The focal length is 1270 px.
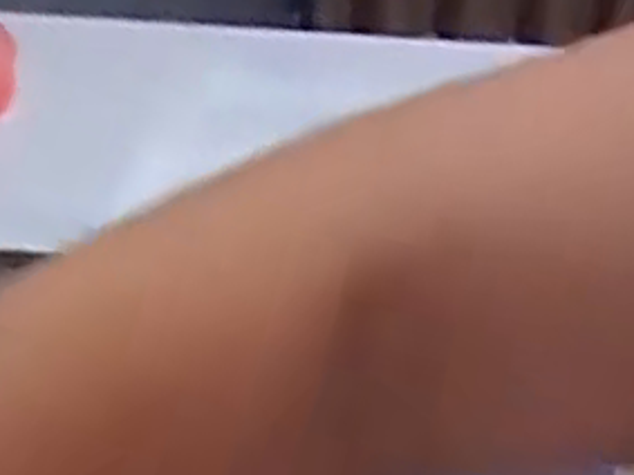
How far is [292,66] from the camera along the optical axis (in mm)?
579

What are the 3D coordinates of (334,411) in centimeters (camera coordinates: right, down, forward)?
(0.4, 4.1, 30.5)

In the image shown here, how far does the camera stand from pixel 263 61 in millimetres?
581

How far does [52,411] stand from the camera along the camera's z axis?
314 millimetres

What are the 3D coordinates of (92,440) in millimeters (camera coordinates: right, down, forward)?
(-53, 49, 315)

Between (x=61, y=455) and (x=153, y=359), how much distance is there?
34mm

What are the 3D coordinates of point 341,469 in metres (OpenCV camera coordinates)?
(0.006, 0.057, 0.312)

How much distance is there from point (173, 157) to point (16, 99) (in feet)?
0.233

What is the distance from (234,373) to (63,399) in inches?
1.64

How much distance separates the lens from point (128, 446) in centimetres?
31.5

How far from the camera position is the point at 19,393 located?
0.314 m

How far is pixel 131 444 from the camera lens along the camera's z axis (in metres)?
0.315

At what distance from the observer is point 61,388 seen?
31.3 cm

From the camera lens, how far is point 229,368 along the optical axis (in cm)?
30.5

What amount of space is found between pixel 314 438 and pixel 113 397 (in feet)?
0.160

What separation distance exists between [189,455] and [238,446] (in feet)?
0.041

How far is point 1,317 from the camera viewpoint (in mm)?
312
